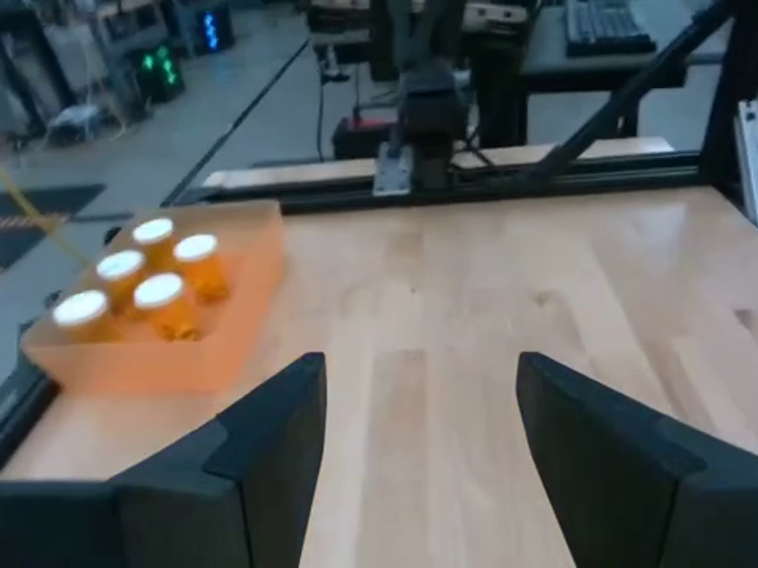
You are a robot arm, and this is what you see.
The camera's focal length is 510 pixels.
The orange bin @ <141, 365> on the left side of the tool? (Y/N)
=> Y
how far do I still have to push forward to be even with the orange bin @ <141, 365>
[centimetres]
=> 29.1 centimetres
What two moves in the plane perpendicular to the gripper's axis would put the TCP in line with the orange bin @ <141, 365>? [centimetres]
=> left 21.5 centimetres, then down 15.6 centimetres
